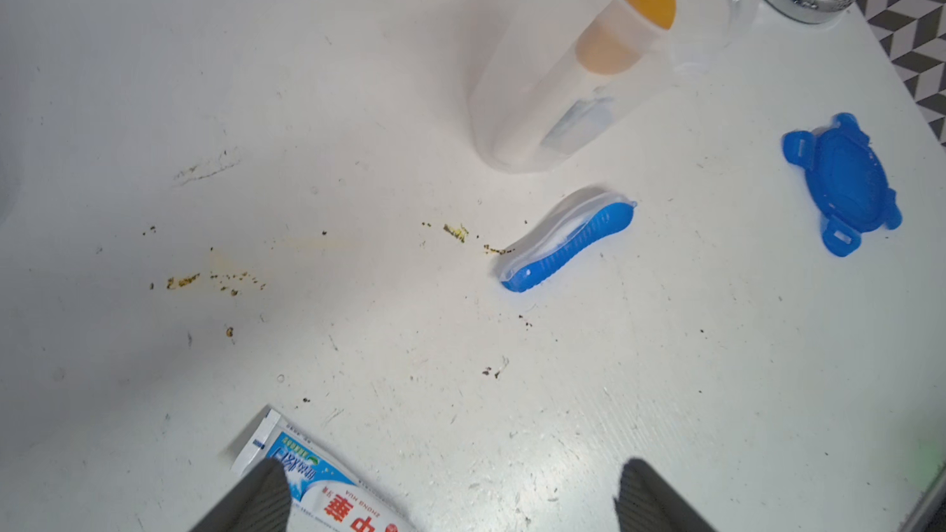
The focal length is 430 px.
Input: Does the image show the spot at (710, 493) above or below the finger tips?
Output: Below
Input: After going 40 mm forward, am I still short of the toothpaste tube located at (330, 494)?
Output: Yes
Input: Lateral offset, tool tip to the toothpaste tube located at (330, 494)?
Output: Left 50 mm
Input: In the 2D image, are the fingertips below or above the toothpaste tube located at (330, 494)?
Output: Above
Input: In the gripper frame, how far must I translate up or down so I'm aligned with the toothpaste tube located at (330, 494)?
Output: Down 110 mm
